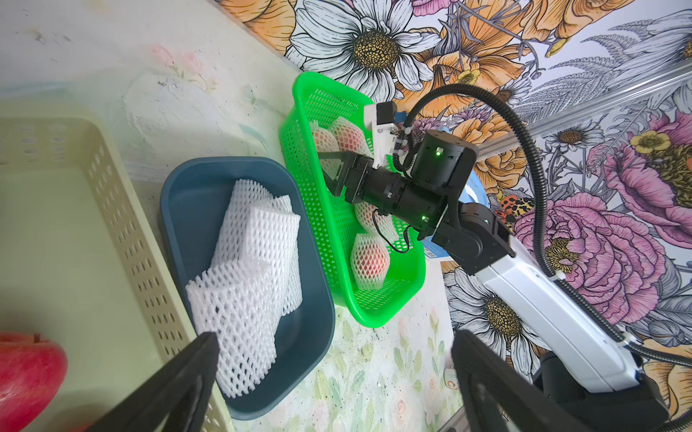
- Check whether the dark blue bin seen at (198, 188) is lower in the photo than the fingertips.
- No.
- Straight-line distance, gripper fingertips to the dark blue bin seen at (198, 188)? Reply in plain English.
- The dark blue bin sits 271 mm from the gripper's fingertips.
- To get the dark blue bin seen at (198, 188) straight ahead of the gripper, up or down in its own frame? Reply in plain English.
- In the end effector's frame, the vertical direction toward the dark blue bin seen at (198, 188) is down.
